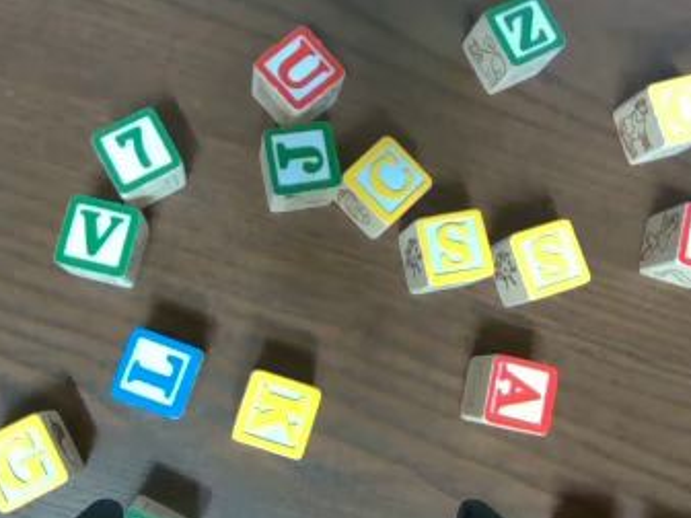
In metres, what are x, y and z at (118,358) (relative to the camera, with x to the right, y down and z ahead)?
(-0.102, 0.045, 0.290)

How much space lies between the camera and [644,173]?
13.81 inches

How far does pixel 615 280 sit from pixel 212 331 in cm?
19.6

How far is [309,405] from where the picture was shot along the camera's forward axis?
0.27m

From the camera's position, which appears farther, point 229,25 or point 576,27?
point 576,27

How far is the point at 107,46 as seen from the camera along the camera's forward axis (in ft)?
1.03

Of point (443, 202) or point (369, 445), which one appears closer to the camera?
point (369, 445)

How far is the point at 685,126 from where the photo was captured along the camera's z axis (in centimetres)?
32.4

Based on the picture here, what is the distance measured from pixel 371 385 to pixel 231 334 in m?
0.07

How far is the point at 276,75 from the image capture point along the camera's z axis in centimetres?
29.5

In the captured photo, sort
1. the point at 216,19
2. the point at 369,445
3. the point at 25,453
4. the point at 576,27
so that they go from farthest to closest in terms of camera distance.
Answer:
the point at 576,27 > the point at 216,19 > the point at 369,445 > the point at 25,453

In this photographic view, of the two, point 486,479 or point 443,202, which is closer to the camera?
point 486,479

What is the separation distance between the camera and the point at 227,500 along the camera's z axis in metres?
0.29

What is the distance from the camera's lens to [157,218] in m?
0.30

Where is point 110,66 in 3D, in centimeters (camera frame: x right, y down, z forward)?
(-11.2, -9.1, 31.3)

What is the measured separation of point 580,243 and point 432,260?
0.09m

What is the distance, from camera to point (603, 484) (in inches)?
12.53

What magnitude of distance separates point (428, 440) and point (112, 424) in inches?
5.66

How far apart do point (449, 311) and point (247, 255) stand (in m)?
0.10

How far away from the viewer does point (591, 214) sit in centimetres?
34.2

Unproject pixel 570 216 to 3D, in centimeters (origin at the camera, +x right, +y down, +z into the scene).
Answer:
(10.9, -2.0, 34.0)

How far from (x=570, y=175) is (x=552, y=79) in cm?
5.0

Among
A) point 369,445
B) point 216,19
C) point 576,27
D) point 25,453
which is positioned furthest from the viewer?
point 576,27
